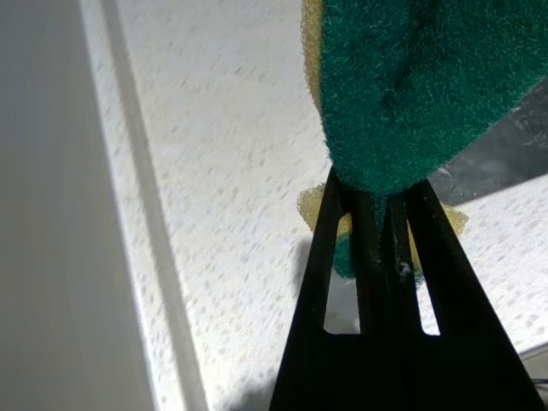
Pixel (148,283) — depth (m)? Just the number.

0.340

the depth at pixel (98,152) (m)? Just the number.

0.381

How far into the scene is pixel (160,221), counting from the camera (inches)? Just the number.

15.1

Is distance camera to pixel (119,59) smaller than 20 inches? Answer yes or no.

Yes.

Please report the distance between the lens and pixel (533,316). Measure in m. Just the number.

0.321

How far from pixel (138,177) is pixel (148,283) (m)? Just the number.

0.075

